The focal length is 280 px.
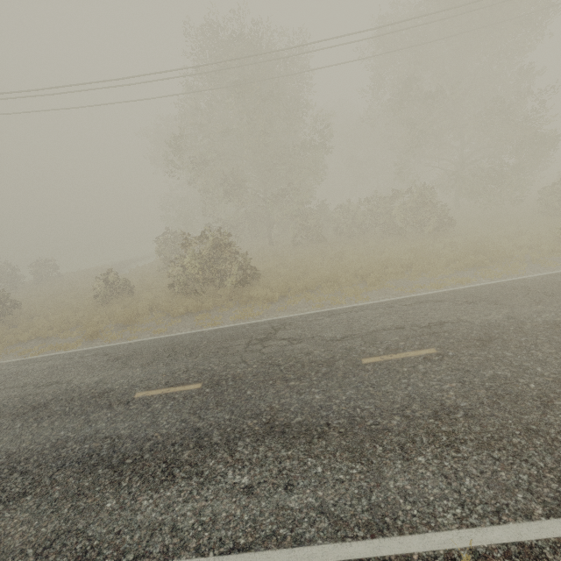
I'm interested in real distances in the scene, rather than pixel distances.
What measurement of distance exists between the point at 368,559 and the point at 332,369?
11.8ft

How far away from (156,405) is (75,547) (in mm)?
2760

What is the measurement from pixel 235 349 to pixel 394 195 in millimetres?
15298

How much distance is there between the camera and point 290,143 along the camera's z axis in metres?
25.2

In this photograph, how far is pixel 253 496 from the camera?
431 centimetres

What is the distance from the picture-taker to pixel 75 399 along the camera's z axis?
298 inches

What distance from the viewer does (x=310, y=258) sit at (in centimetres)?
1758

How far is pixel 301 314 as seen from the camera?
1040 centimetres

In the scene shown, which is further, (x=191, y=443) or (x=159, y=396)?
(x=159, y=396)

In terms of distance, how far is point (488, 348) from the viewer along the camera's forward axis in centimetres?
646

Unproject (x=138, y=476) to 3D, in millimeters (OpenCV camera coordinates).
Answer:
(-2521, 3489, 4996)

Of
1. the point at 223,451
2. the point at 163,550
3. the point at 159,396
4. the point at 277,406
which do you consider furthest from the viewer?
the point at 159,396

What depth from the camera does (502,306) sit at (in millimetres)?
8148

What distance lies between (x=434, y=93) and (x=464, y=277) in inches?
528

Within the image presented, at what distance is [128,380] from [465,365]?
862 cm

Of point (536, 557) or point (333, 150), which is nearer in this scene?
point (536, 557)

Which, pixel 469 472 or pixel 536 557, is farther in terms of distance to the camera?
pixel 469 472

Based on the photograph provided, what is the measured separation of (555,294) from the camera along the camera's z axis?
8.23m

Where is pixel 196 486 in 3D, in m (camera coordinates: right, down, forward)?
(-1.38, 3.40, 4.62)

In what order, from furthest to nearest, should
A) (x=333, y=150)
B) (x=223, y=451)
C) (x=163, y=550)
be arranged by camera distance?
(x=333, y=150) → (x=223, y=451) → (x=163, y=550)

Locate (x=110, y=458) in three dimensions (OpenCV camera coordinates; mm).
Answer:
(-3333, 3471, 5484)

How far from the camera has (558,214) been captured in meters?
17.0

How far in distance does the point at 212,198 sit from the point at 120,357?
17449mm
